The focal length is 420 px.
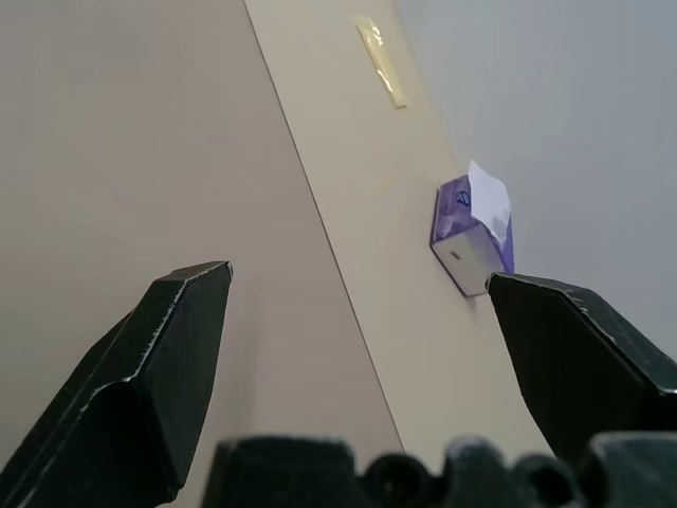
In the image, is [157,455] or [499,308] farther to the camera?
[499,308]

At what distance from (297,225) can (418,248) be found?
186 mm

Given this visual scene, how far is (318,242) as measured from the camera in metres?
0.272

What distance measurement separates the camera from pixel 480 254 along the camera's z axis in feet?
1.400

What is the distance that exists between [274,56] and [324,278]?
0.167 m

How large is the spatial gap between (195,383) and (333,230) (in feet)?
0.731

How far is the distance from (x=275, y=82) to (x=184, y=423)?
0.266 m

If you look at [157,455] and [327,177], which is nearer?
[157,455]

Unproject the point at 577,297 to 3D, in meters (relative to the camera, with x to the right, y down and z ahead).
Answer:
(0.041, 0.008, 0.070)

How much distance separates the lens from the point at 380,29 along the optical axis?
0.566m

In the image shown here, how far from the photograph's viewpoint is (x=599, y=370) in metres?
0.063

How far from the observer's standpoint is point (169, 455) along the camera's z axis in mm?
63

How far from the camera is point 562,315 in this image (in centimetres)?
7.1

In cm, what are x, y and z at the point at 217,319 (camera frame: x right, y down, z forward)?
(-2.6, 1.5, 9.2)

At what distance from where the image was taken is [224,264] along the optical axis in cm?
10.1

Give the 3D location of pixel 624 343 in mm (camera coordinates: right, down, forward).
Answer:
(43, 13, 61)

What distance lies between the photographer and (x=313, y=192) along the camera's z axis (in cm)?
28.8

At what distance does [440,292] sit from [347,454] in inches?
14.98

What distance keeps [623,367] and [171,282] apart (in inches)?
2.87

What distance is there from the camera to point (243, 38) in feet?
0.909

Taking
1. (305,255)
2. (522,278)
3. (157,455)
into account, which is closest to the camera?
(157,455)

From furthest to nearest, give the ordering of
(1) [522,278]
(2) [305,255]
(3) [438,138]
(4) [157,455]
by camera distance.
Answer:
(3) [438,138] → (2) [305,255] → (1) [522,278] → (4) [157,455]

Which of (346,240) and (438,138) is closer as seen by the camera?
(346,240)
